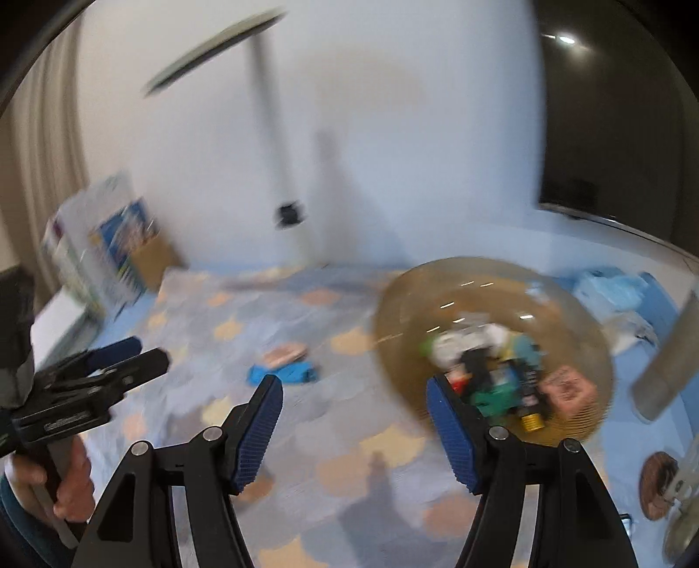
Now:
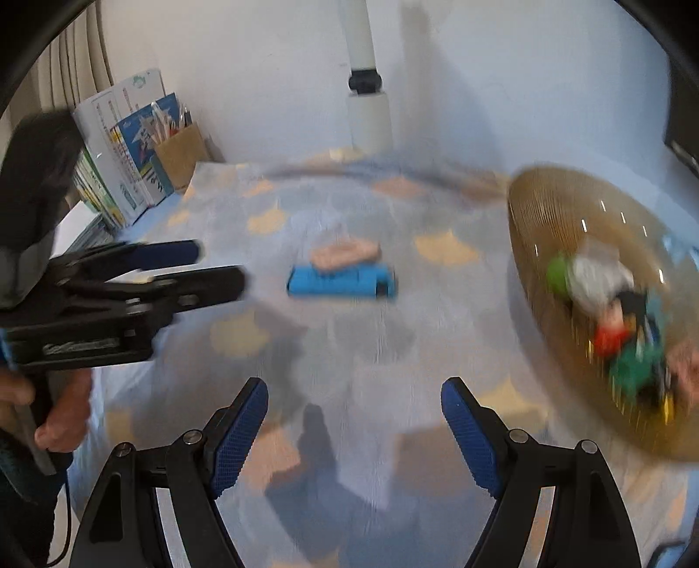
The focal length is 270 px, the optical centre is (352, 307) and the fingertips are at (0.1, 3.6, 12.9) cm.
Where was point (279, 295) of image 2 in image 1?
[242, 387]
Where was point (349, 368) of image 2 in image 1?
[290, 427]
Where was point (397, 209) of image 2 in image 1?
[319, 314]
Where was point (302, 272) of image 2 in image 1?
[257, 370]
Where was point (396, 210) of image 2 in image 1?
[317, 315]
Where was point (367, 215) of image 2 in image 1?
[297, 321]
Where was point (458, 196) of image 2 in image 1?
[362, 298]
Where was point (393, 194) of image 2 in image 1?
[316, 302]
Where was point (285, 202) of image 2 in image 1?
[240, 314]
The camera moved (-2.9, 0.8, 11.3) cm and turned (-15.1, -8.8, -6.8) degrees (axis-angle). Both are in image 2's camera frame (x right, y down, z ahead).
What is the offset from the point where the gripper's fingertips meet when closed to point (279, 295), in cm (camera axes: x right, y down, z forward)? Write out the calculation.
Same point in image 1: (242, 387)
Lens distortion: too large to triangulate
Depth ≈ 21.2 cm
Right of the camera = (x - centre x) · depth / focal length = (279 - 352) · 21.2 / 270 = -5.7 cm
Down from the camera = (y - centre y) · depth / focal length = (295 - 307) · 21.2 / 270 = -0.9 cm
From the fingertips = (right, down, depth) - fingertips = (-5.7, -0.9, 21.2) - (0.1, 3.6, 12.9) = (-5.8, -4.5, 8.3) cm
Between the fingers? no
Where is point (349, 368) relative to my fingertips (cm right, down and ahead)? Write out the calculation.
Same point in image 1: (290, 427)
Lens distortion: too large to triangulate
Depth ≈ 16.7 cm
Right of the camera = (x - centre x) · depth / focal length = (349 - 352) · 16.7 / 270 = -0.2 cm
Down from the camera = (y - centre y) · depth / focal length = (368 - 307) · 16.7 / 270 = 3.8 cm
From the fingertips = (right, down, depth) - fingertips = (-0.2, 3.8, 16.7) - (0.1, 3.6, 12.9) = (-0.3, 0.2, 3.8) cm
Between the fingers? no
